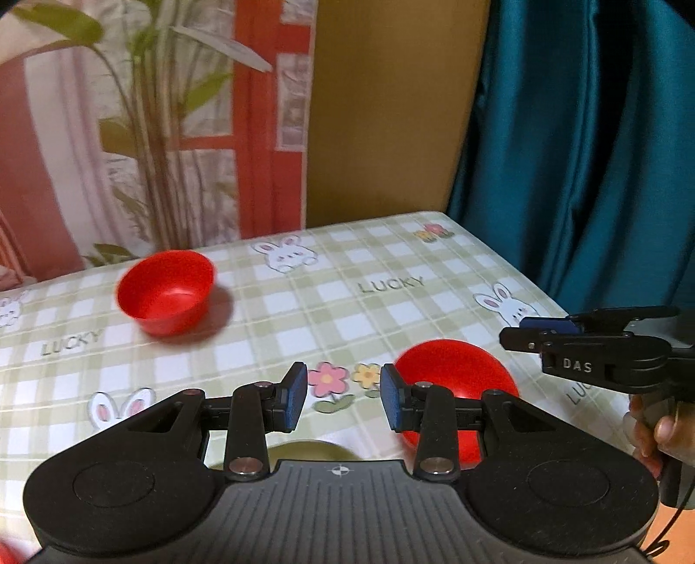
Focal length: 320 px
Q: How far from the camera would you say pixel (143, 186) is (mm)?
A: The depth is 373 mm.
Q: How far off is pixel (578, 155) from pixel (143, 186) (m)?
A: My estimate is 0.664 m.
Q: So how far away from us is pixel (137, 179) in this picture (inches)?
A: 14.2 in from the camera.
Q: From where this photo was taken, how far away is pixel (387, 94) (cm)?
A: Approximately 42.3 cm.
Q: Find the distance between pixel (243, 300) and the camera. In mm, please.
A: 358 mm, roughly.
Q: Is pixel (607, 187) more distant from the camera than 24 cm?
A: Yes
